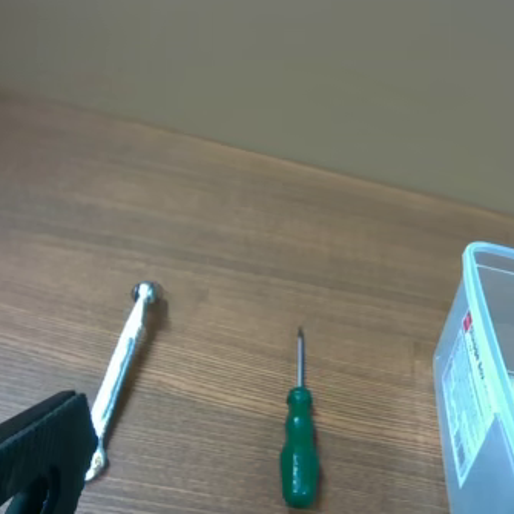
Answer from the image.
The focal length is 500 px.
[INFO] the silver wrench seen at 144,290 distance from fingertips: 269 mm
[INFO] TCP lateral offset to the screwdriver seen at 298,454: left 18 mm
[INFO] forward gap from the gripper tips along the gripper's pointing direction to the thin metal shaft seen at 298,338: 218 mm
